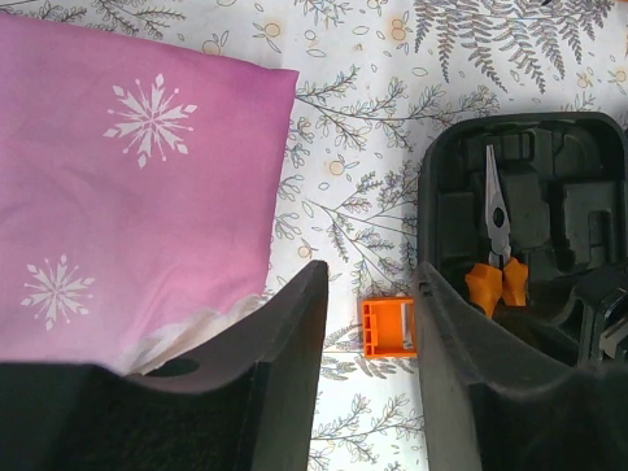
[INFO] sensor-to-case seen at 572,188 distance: 12.8 inches
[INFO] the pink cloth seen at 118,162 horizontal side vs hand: left
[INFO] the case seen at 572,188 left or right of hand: right
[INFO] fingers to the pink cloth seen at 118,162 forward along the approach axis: 3.5 inches
